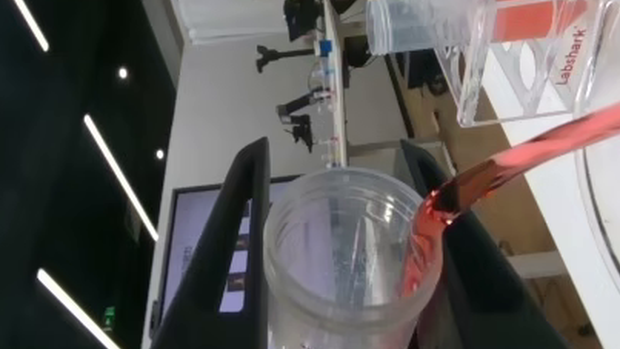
[request] How far away from the viewer does the spot at <111, 163> sit, in metres? Leave out the unit.
[reply] 5.33
[request] Hey, which is nearer the camera, the spot at <16, 9> or the spot at <162, 108>?
[reply] spot at <16, 9>
[request] Please verify whether the lens is less than 2.1 meters from the spot at <403, 108>.
[reply] nope
[request] how far away is the spot at <59, 154> from the camera in this shot
(Unit: metres) Leave out the unit.
[reply] 4.64
[request] Is the spot at <94, 146> in excess of 3 meters from the lens?
[reply] yep
[request] From where this photo was taken, how far away is the spot at <160, 262>, in metres? Leave out the unit.
[reply] 3.27
[request] Distance, the spot at <162, 108> to the spot at <403, 108>, in metres? Leave out the unit.
[reply] 3.21
